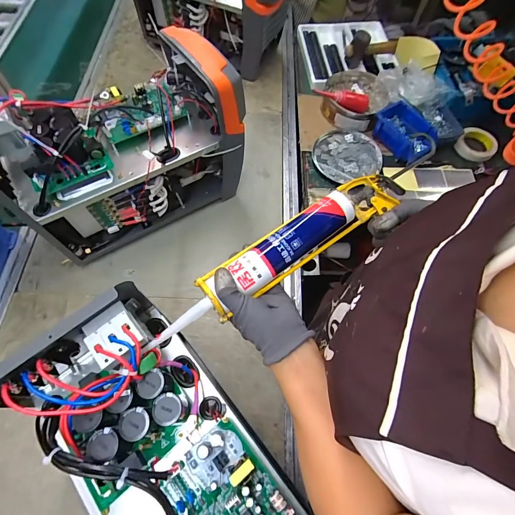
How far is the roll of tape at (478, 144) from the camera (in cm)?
88.1
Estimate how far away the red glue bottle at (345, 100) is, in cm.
87.2
